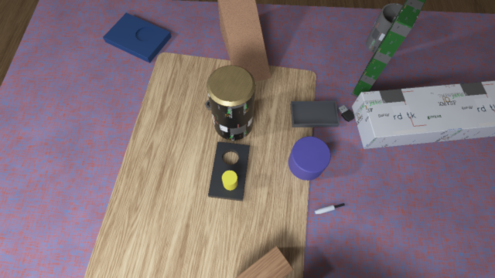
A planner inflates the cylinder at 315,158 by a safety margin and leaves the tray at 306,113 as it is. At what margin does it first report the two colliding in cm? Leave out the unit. 3.6
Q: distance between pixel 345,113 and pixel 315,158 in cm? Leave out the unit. 12.7
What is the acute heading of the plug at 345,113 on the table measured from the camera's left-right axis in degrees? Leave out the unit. 59
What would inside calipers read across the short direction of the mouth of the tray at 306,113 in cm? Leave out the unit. 4.2
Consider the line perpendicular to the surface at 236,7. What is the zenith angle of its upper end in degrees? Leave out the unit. 34
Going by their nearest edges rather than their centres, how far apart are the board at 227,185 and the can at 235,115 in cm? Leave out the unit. 0.7
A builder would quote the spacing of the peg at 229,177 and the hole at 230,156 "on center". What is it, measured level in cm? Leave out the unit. 4.3
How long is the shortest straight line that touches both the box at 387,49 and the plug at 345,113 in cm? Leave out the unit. 3.0
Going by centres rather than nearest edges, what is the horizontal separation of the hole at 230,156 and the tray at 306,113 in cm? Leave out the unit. 16.4
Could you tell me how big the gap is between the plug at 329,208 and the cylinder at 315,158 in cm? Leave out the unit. 4.5
